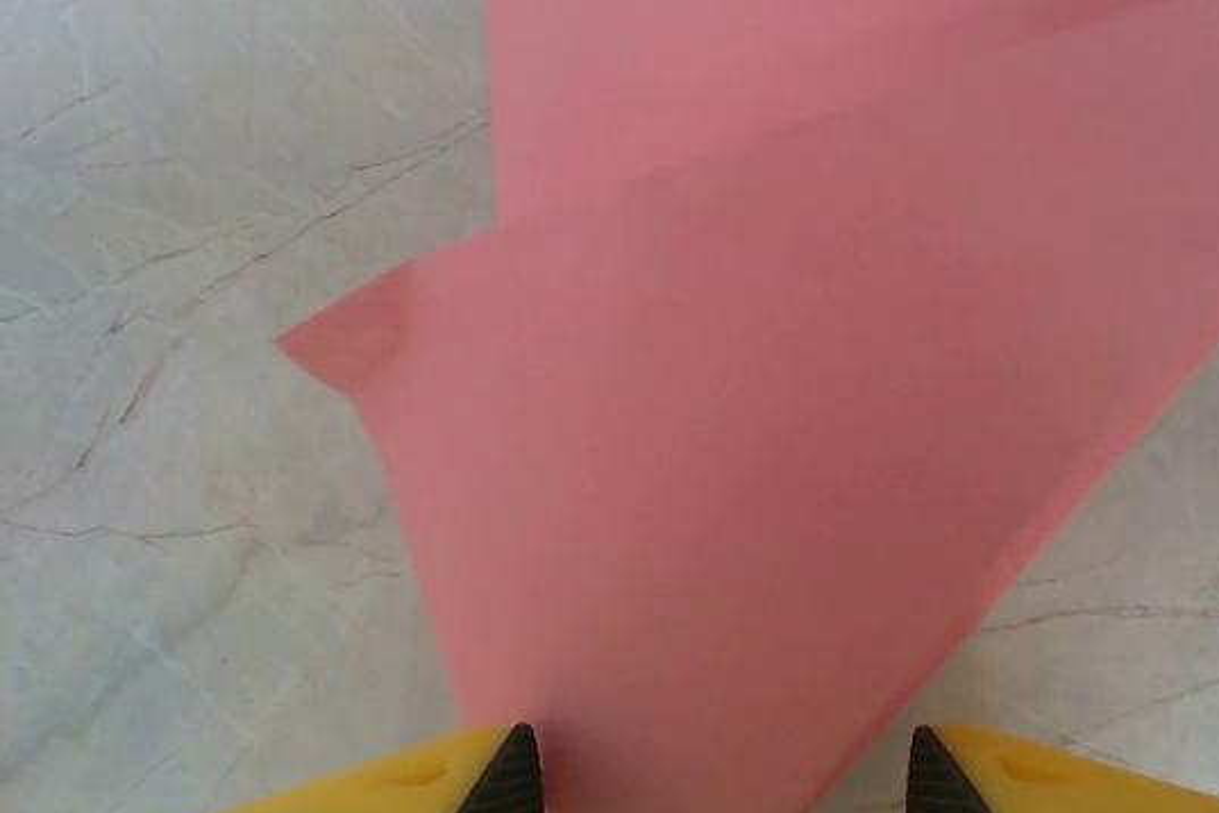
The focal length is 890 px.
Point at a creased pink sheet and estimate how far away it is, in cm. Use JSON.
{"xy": [729, 428], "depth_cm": 11.0}
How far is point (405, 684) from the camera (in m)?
0.113
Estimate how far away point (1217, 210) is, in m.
0.106
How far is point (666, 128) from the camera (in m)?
0.114
